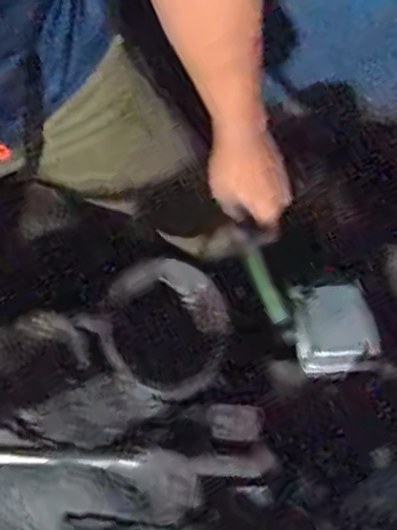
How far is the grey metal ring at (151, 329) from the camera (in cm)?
61.6
